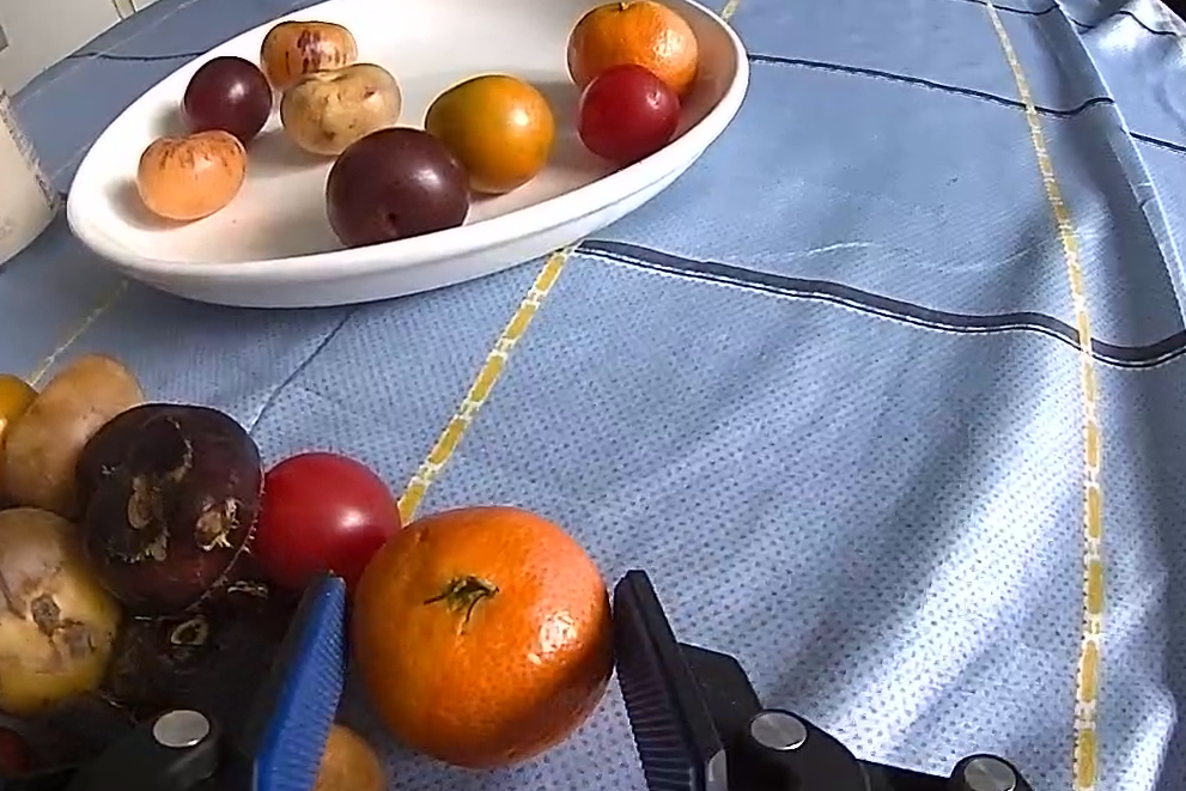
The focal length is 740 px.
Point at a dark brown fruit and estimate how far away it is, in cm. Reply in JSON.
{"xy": [395, 184], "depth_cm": 18.9}
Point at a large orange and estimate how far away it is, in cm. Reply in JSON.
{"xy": [481, 616], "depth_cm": 10.6}
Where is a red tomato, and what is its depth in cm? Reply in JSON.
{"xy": [628, 109], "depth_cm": 21.0}
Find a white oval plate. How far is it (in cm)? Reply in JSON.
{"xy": [462, 38], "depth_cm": 32.9}
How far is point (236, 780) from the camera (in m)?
0.07
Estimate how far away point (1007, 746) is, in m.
0.10
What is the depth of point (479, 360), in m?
0.19
